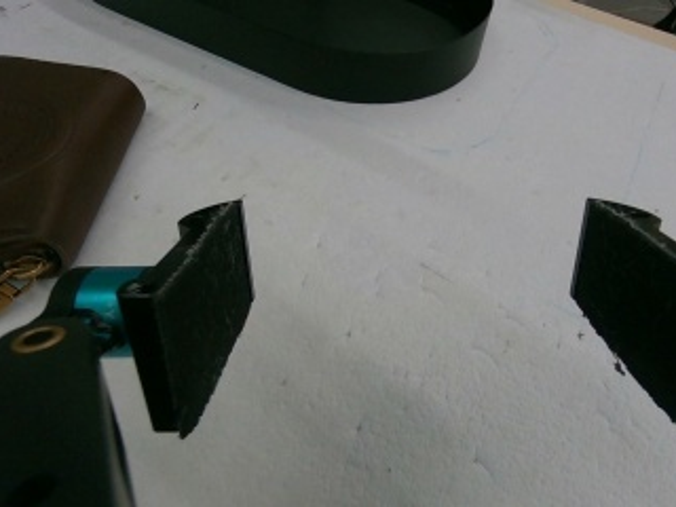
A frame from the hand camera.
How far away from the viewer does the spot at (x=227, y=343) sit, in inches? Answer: 3.8in.
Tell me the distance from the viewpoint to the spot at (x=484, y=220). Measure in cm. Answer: 19.8cm.
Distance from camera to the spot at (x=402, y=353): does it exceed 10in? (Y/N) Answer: N.
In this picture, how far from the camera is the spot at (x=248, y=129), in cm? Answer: 23.2cm.
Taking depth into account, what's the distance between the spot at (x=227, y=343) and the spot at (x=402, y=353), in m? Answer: 0.080m.
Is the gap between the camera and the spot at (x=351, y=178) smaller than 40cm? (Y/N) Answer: Y.
